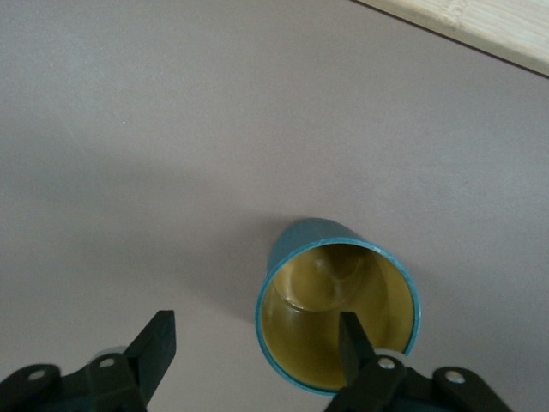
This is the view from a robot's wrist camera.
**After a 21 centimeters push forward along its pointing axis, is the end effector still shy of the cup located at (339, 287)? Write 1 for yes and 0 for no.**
0

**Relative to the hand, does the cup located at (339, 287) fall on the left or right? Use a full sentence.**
In the photo, the cup located at (339, 287) is found to the right of the gripper.

